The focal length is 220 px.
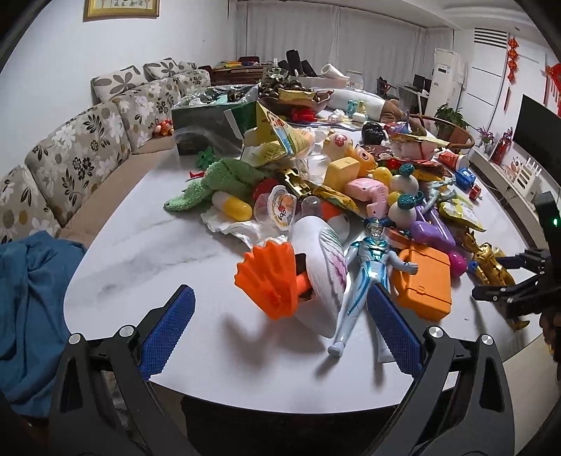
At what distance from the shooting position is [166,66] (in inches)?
57.86

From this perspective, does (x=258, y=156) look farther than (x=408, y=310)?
Yes

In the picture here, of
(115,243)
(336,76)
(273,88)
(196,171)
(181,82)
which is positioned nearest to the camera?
(115,243)

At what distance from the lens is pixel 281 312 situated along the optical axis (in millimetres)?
133

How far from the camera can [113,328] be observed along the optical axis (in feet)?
0.469

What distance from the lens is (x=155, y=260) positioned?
205mm

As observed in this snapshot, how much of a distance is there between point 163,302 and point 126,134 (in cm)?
156.8

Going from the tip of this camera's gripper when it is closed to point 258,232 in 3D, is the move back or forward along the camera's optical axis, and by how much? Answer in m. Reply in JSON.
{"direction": "forward", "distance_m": 0.091}

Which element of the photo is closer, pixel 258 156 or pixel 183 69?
pixel 258 156

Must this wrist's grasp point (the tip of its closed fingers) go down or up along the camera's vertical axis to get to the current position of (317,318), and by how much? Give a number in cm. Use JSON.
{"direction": "down", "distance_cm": 3.1}

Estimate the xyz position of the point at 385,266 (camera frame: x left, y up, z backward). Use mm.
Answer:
(-95, -35, -181)

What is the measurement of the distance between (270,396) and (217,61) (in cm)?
404.0

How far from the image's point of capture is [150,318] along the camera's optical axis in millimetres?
74

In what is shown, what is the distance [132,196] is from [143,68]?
1.962m

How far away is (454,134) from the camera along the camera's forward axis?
98.4 centimetres

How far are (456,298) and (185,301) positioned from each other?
0.264 meters

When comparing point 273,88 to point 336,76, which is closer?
point 273,88

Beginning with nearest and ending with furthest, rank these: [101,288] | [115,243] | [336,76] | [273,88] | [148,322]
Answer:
[148,322]
[101,288]
[115,243]
[273,88]
[336,76]

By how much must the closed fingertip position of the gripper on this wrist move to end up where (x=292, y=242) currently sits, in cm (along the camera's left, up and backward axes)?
(-0.9, 2.3, -3.9)

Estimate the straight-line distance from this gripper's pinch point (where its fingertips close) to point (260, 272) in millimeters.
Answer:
16

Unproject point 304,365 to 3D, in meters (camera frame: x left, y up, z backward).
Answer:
(-0.018, -0.106, -0.142)

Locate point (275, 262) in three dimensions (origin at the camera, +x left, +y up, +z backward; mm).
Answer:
(4, -21, -129)

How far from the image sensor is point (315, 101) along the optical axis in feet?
1.581

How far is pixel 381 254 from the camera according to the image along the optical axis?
0.188 m

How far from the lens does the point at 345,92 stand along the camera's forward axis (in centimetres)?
60.5

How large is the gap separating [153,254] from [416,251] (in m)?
0.288

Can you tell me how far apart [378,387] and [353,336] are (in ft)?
0.173
